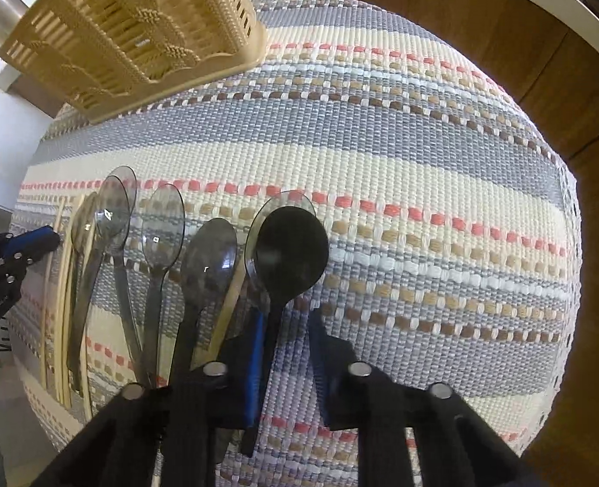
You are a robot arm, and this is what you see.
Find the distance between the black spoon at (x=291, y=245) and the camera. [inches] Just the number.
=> 4.8
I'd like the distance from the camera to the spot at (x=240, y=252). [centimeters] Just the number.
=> 14.3
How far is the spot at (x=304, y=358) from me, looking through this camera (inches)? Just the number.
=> 5.1
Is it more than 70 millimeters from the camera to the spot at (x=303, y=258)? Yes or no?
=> Yes
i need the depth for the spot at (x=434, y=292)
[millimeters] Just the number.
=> 125
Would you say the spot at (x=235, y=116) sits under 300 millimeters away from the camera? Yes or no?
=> Yes
